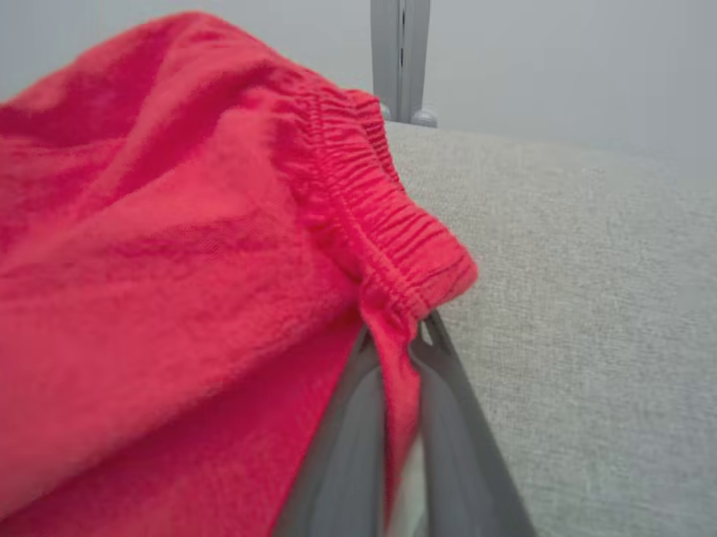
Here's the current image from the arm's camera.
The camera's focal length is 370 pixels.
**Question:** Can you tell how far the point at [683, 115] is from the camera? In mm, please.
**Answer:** Depth: 437mm.

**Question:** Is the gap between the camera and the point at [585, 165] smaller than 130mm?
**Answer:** no

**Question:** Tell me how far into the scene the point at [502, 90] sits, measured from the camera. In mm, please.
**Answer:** The depth is 490mm.

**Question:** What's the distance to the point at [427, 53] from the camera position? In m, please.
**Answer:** Depth: 0.487m.

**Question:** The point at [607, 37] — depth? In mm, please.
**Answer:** The point at [607, 37] sits about 407mm away.

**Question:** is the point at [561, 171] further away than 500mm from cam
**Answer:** no

